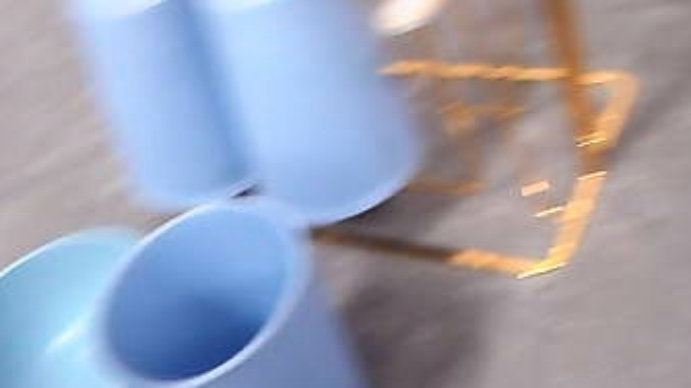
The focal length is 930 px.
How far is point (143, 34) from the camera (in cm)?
40.4
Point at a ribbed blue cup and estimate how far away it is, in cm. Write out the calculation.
Pixel: (331, 137)
Opposite edges: (235, 107), (378, 46)
Size in pixels = √((378 − 235)² + (107 − 46)²) = 155 px
True size ≈ 6.7 cm
Distance = focal length × true size / size in pixels = 930 × 6.7 / 155 = 40.2 cm
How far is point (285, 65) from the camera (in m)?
0.382
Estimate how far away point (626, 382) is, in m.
0.380
